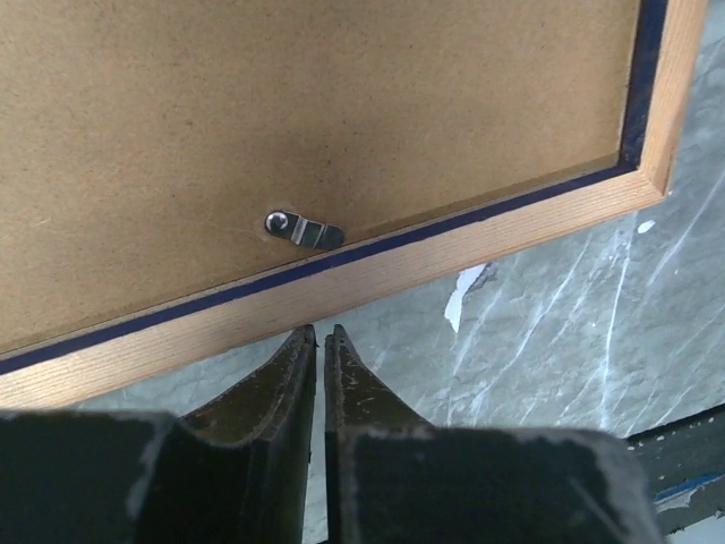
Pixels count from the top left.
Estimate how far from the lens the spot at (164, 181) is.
About 115 millimeters.

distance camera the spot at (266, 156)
It's about 122 millimeters away.

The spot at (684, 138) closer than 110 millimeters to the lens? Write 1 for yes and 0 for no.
0

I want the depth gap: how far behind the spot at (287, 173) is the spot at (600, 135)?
Roughly 33 millimeters.

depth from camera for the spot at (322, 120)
It's about 123 millimeters away.

